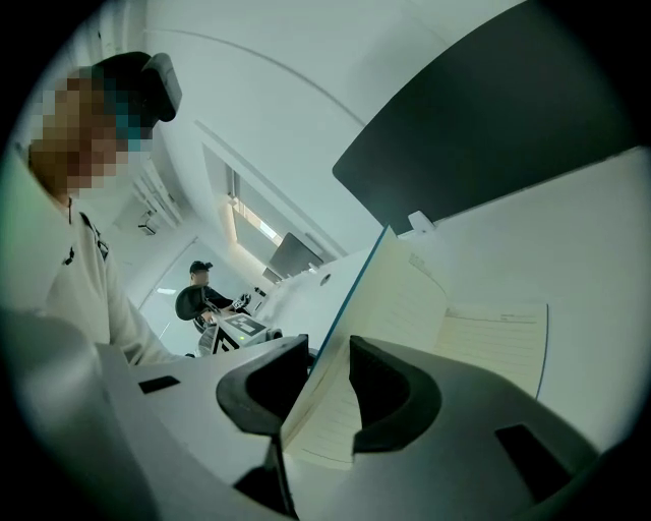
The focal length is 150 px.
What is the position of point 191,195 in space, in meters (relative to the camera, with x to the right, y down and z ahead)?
(-1.887, -0.919, 1.599)

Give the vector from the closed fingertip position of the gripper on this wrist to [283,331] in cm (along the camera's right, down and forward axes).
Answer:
(-19.4, 25.4, 52.7)

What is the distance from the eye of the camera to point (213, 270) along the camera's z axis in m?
2.30

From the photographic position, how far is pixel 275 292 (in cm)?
160.0

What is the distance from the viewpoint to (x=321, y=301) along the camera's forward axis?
1.785 feet

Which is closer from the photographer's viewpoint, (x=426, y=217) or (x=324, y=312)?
(x=426, y=217)

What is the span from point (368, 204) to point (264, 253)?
6.556 ft

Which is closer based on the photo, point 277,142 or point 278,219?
point 277,142

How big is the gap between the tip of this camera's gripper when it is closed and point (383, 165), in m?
0.32

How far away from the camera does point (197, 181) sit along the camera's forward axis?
1085 mm

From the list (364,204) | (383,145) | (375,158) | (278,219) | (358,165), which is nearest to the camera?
(383,145)

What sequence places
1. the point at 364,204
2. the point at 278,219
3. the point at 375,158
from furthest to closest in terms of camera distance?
the point at 278,219, the point at 364,204, the point at 375,158

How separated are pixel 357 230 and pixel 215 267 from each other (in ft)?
8.88

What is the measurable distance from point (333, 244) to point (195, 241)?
278.6cm

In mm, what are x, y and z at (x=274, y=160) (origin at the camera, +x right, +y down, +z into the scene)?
(-224, -420, 542)

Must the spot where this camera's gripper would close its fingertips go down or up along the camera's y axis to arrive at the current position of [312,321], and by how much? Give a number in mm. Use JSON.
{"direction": "down", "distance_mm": 145}

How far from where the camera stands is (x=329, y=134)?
37.1 centimetres

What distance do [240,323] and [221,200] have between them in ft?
5.21

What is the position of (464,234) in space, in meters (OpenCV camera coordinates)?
(0.255, -0.052, 0.230)

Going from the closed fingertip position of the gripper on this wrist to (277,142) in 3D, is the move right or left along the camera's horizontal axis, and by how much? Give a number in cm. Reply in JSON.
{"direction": "left", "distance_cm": 18.4}

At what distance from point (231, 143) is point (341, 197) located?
0.63 m

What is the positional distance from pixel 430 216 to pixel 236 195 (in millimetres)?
1642

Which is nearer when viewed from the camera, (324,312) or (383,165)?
(383,165)

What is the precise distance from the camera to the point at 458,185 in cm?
21.5

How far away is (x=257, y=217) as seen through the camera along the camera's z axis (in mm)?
1458

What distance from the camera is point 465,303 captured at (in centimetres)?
16.1

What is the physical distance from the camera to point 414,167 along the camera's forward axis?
239 millimetres
